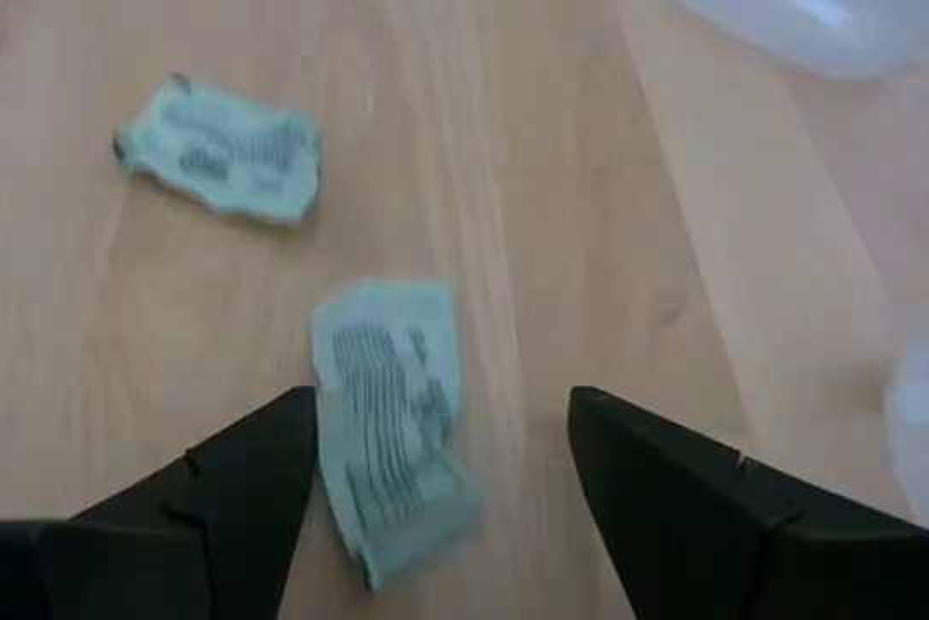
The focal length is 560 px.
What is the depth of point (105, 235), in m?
0.13
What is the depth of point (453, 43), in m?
0.17
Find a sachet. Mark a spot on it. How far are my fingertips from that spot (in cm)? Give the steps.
Where the fingertips would meet: pixel (439, 408), depth ~ 10.9 cm
Sachet: pixel (391, 427), depth ~ 11.3 cm
Ahead = object depth - fingertip depth = 11.3 - 10.9 = 0.4 cm
Right of the fingertips ~ -0.9 cm
Down from the fingertips ~ 0.5 cm
Straight-line distance = sqrt(ahead**2 + right**2 + down**2) = sqrt(0.4**2 + (-0.9)**2 + 0.5**2) = 1.1 cm
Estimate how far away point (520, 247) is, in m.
0.14
